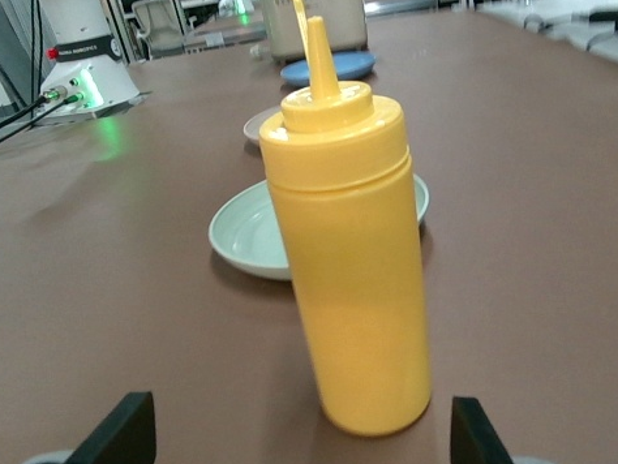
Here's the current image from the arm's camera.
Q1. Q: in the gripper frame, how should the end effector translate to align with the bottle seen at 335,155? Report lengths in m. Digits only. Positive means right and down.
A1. [+0.009, -0.082]

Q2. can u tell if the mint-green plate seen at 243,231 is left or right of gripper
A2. left

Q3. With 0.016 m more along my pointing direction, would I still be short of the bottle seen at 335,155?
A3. Yes.

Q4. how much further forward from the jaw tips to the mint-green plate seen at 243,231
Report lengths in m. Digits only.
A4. 0.313

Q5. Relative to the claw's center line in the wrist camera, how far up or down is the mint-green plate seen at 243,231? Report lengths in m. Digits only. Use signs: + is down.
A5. -0.017

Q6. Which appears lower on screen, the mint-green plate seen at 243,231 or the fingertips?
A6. The fingertips.

